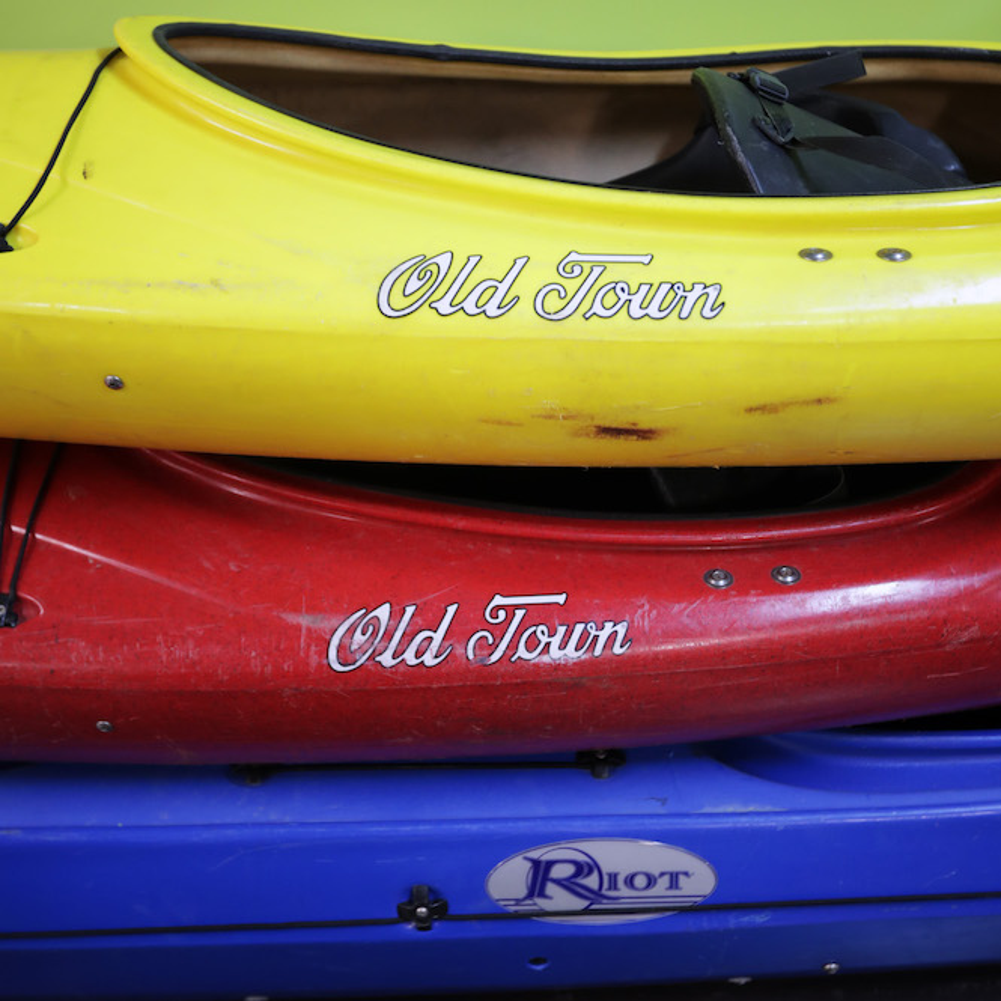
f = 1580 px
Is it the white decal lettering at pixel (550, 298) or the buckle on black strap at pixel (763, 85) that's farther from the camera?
The buckle on black strap
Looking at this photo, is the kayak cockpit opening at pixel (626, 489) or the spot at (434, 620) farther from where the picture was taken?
The kayak cockpit opening at pixel (626, 489)
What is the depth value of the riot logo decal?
139 centimeters
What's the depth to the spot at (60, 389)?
123 centimeters
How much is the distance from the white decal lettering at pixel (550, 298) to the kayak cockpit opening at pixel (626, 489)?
38 centimeters
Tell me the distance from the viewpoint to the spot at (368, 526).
137 centimeters
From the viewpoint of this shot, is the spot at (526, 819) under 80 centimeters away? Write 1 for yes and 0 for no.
0
